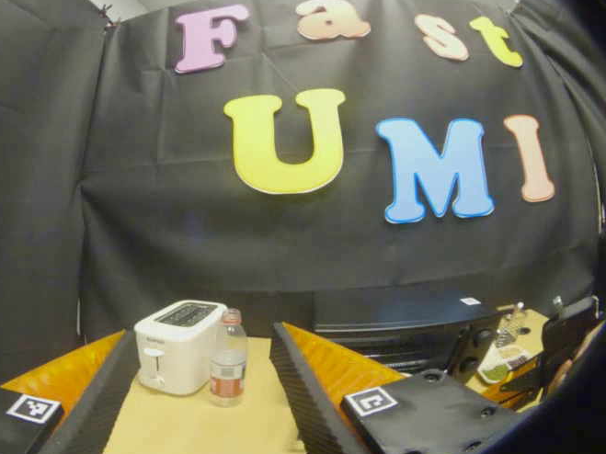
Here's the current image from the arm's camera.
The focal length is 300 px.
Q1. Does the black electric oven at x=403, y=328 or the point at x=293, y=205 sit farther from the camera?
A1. the point at x=293, y=205

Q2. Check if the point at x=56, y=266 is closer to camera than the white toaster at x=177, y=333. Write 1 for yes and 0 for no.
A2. 0

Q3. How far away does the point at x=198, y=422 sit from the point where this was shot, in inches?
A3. 15.5 inches

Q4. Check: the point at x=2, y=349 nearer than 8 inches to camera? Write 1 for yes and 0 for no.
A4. 0

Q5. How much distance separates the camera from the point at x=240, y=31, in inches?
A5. 33.9 inches

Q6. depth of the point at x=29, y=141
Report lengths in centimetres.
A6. 51.2 centimetres

